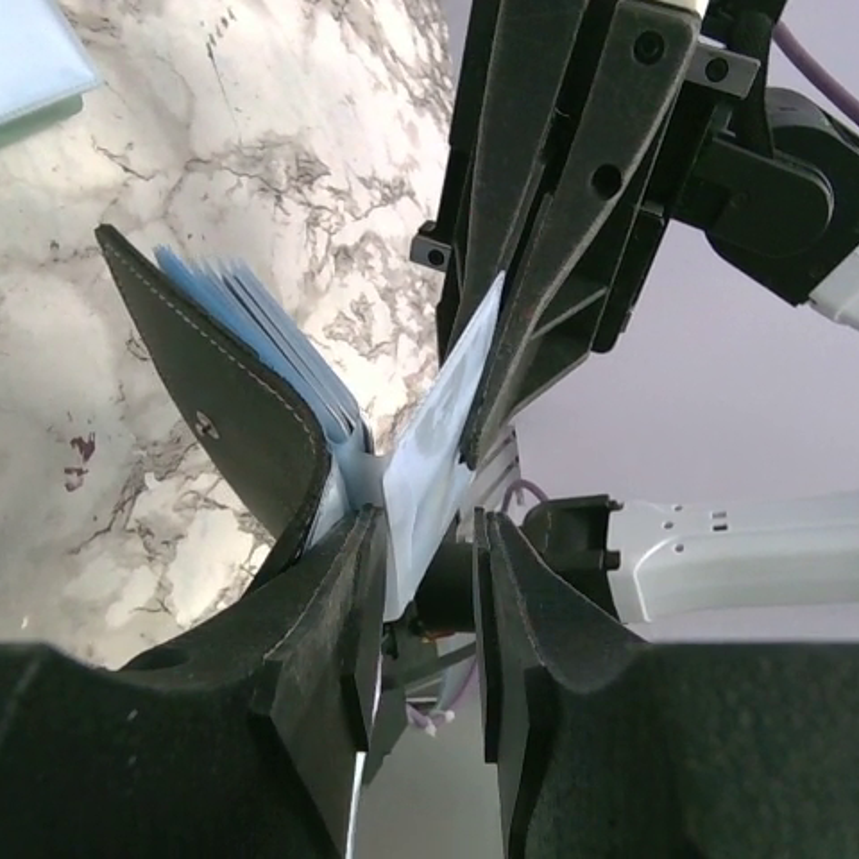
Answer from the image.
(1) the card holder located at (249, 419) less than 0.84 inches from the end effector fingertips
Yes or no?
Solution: no
